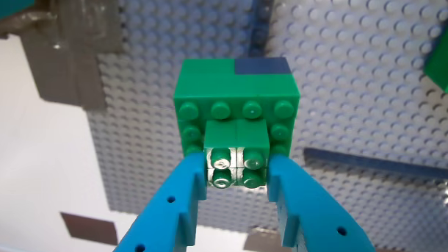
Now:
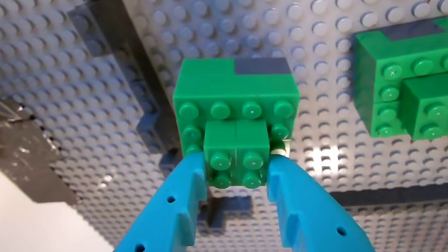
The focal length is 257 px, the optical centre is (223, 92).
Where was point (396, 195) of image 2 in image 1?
[406, 167]
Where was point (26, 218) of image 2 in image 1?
[13, 119]
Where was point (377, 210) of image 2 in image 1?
[389, 176]
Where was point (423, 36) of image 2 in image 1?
out of view
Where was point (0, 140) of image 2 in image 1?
[55, 10]
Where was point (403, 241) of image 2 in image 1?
[379, 219]
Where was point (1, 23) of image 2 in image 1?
out of view
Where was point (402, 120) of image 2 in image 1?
out of view
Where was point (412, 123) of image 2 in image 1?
out of view
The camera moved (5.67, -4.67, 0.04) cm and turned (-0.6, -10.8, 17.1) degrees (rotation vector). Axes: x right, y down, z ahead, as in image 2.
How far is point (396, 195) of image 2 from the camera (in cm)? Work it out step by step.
In image 1: (406, 167)
Lens distortion: small
Corrected for the turn = (406, 167) rotated by (0.6, 10.8, -17.1) degrees = (508, 102)
Shift in x = 508 - 396 = 112 px
Pixels from centre = 508 - 223 = 285 px
Depth = (focal length * move right - pixels from centre * move ahead) / shift = (257 * 5.67 - 285 * 0.04) / 112 = (1457.19 - 11.4) / 112 = 1445.79 / 112 = 12.9 cm
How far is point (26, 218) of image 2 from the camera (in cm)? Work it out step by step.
In image 1: (13, 119)
Lens distortion: small
Corrected for the turn = (13, 119) rotated by (0.6, 10.8, -17.1) degrees = (98, 160)
Shift in x = 98 - 26 = 72 px
Pixels from centre = 98 - 223 = -125 px
Depth = (focal length * move right - pixels from centre * move ahead) / shift = (257 * 5.67 - (-125) * 0.04) / 72 = (1457.19 - (-5)) / 72 = 1462.19 / 72 = 20.3 cm
